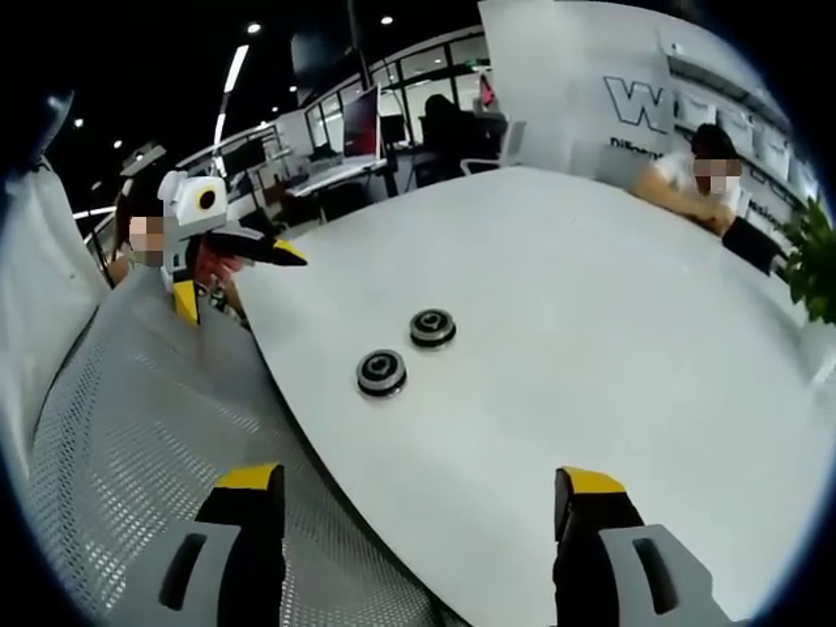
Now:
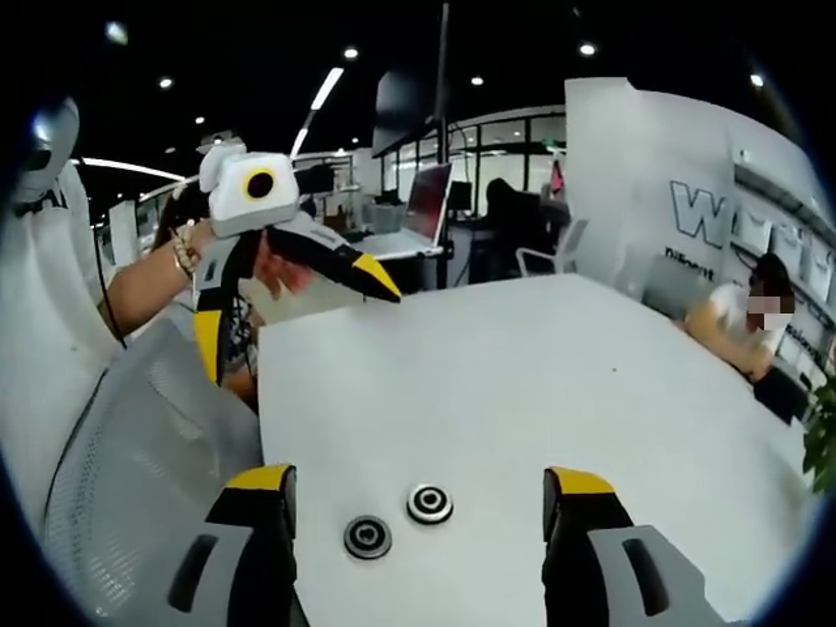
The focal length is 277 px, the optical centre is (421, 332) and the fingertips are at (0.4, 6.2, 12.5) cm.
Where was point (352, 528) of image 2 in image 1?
[363, 364]
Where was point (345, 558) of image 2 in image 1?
[363, 401]
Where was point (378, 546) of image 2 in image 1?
[392, 374]
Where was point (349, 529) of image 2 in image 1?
[361, 366]
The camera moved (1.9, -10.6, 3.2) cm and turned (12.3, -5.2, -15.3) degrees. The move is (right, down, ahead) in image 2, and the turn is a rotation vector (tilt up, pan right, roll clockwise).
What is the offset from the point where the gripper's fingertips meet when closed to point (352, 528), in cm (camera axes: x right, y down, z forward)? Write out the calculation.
Match in image 1: (363, 364)
Lens distortion: too large to triangulate
Depth by eye ≈ 19.4 cm
Right of the camera ≈ -6.1 cm
Down from the camera ≈ 17.3 cm
Offset = (right, down, depth) - fingertips = (-6.1, 17.3, 19.4) - (0.4, 6.2, 12.5) = (-6.5, 11.1, 6.9) cm
Would closing now pinch that exact spot? no
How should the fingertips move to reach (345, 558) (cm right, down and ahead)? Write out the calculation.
Match in image 1: (363, 401)
Lens distortion: too large to triangulate
Depth by eye ≈ 17.9 cm
Right of the camera ≈ -6.8 cm
Down from the camera ≈ 20.2 cm
Offset = (right, down, depth) - fingertips = (-6.8, 20.2, 17.9) - (0.4, 6.2, 12.5) = (-7.2, 14.0, 5.4) cm
Would closing now pinch that exact spot? no
